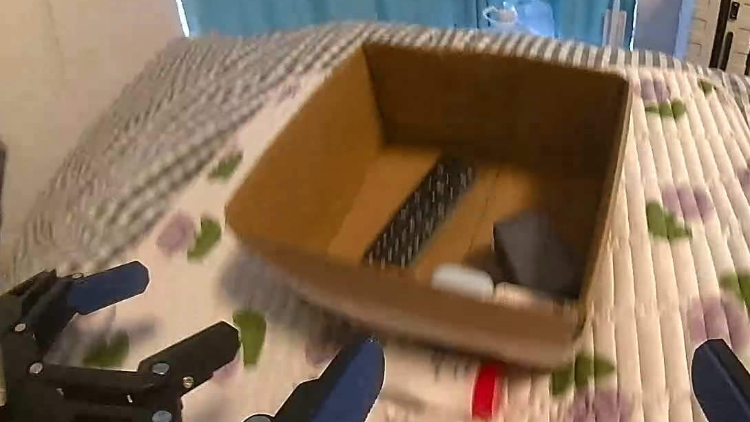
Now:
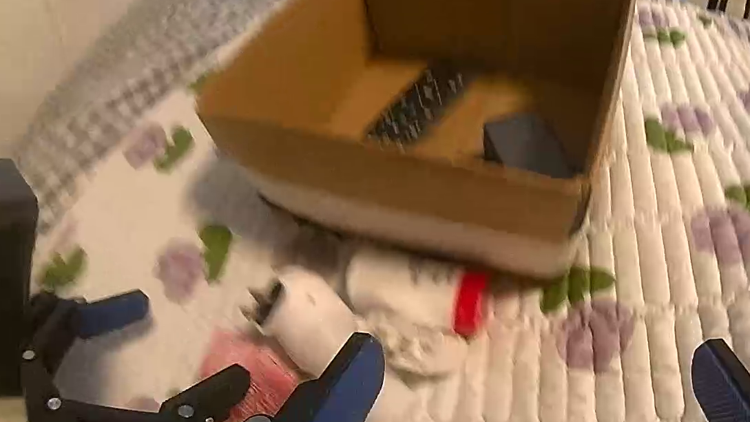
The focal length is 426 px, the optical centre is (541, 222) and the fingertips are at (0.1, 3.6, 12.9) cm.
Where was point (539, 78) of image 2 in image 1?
[544, 170]
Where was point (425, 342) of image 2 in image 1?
out of view
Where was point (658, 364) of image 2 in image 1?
out of view
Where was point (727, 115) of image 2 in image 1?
[725, 197]
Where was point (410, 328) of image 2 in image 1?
[434, 420]
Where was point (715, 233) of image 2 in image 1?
[708, 324]
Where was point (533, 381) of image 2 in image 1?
out of view
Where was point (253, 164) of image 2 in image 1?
[279, 264]
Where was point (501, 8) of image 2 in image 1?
[506, 102]
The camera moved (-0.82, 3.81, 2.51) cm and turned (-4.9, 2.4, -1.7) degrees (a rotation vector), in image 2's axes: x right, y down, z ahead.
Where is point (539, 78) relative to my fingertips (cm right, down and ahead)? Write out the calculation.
Same point in image 1: (544, 170)
Lens distortion: too large to triangulate
Depth ≈ 33.3 cm
Right of the camera ≈ -0.1 cm
Down from the camera ≈ -11.7 cm
From the fingertips = (right, down, depth) − fingertips = (-0.1, -11.7, 33.3) − (0.1, 3.6, 12.9) = (-0.2, -15.3, 20.4) cm
Between the fingers? no
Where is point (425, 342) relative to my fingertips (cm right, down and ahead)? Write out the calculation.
Same point in image 1: out of view, so can't triangulate
Depth ≈ 17.9 cm
Right of the camera ≈ -5.1 cm
Down from the camera ≈ 5.3 cm
From the fingertips = (right, down, depth) − fingertips = (-5.1, 5.3, 17.9) − (0.1, 3.6, 12.9) = (-5.2, 1.7, 5.0) cm
Between the fingers? no
